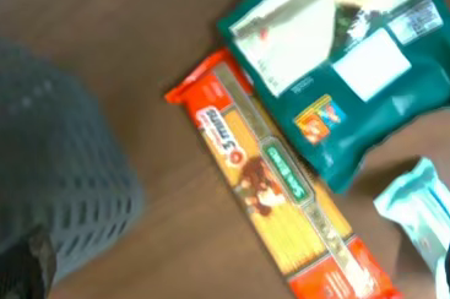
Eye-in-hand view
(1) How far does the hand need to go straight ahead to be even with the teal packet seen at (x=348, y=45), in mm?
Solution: 302
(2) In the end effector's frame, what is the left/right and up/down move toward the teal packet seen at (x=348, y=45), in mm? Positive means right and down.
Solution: [92, 41]
